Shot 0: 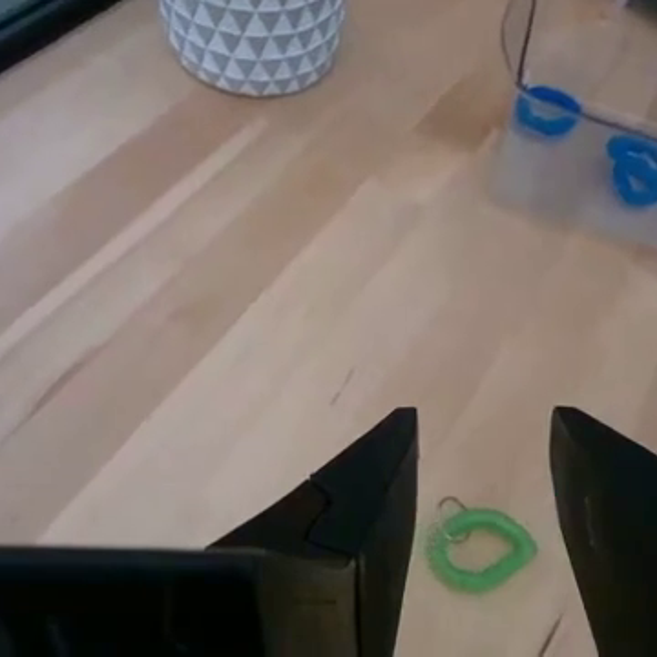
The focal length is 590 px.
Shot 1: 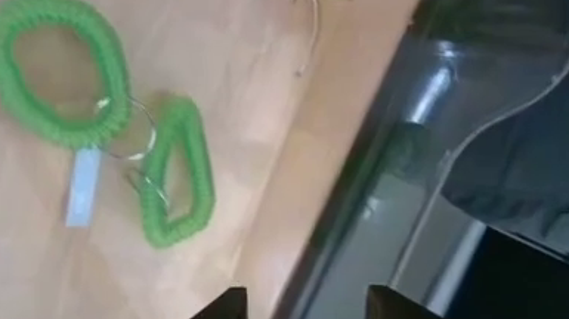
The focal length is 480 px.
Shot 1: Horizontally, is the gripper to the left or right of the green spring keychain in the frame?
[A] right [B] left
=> A
